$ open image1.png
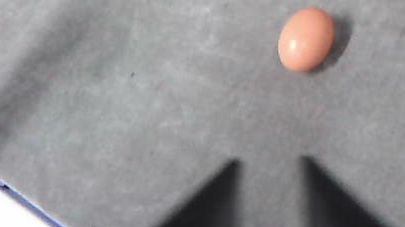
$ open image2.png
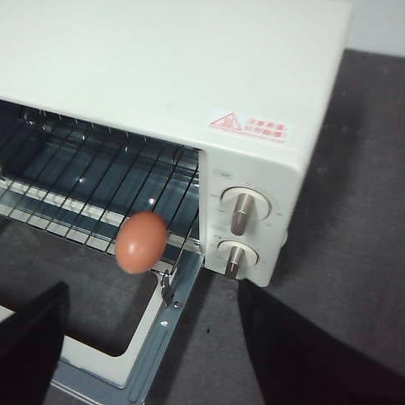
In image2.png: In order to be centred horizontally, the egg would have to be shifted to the right.
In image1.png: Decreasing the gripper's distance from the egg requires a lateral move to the right.
